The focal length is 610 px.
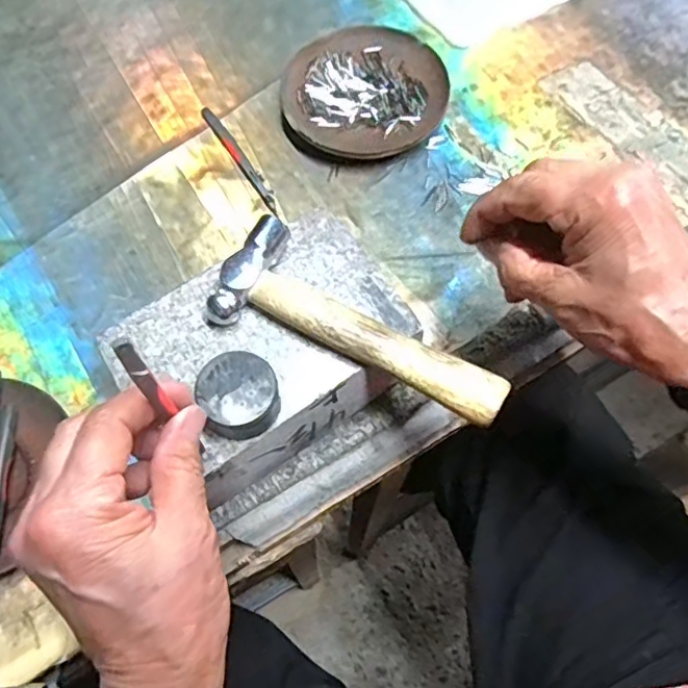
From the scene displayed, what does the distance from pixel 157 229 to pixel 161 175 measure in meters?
0.041

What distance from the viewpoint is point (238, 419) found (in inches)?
10.63

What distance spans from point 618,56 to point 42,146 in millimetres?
427

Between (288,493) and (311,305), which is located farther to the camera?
(288,493)

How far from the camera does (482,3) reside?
50.5 cm

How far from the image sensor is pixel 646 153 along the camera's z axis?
0.444 metres

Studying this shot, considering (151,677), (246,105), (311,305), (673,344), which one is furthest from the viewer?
(246,105)

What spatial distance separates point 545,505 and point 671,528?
77 millimetres

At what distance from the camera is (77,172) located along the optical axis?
0.435 meters

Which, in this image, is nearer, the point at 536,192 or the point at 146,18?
the point at 536,192

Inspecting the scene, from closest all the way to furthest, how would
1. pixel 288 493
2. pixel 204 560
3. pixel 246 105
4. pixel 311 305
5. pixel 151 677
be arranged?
pixel 151 677 → pixel 204 560 → pixel 311 305 → pixel 288 493 → pixel 246 105

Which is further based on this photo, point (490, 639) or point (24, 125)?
point (24, 125)

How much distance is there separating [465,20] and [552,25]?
6.6 centimetres

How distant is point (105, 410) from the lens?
8.62 inches

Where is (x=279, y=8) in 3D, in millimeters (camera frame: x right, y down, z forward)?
(-52, -264, 506)

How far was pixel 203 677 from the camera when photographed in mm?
200

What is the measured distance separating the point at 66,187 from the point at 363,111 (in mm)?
216

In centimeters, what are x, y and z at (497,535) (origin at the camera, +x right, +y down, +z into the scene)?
(10.7, 13.6, 42.8)

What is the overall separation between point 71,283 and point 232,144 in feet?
0.486

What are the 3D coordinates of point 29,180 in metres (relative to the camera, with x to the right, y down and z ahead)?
(-0.223, -0.115, 0.431)

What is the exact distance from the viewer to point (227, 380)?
278 millimetres

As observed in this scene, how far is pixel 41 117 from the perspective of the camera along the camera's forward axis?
458mm

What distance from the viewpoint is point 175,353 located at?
30.6 centimetres
